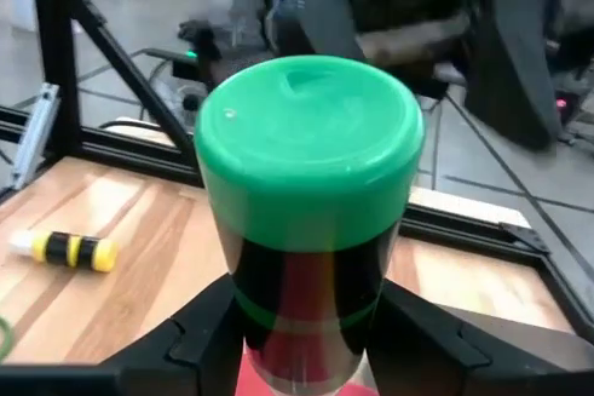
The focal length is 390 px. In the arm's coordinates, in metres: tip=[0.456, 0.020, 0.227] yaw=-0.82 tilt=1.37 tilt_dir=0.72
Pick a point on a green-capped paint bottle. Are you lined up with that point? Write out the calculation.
Green-capped paint bottle: pixel (305, 182)
Spot straight below the gripper: below the image
Offset right in the image ≈ -0.014 m
Offset up in the image ≈ -0.036 m (as if seen from straight overhead; perspective puts the point's pixel above the landing spot)
Image right, in the arm's axes = (cos(yaw), sin(yaw)) = (cos(-0.82), sin(-0.82)) = (0.682, -0.731)
Image up, in the arm's axes = (-sin(yaw), cos(yaw)) = (0.731, 0.682)
Move = offset right × image right + offset up × image up = -0.014 × (0.682, -0.731) + (-0.036) × (0.731, 0.682) = (-0.036, -0.014) m
New position = tip + move = (0.456, 0.020) + (-0.036, -0.014) = (0.420, 0.006) m
Distance to move = √((-0.036)² + (-0.014)²) = 0.039 m
Lined up (within 0.02 m)? 0.039 ≥ 0.02, so no
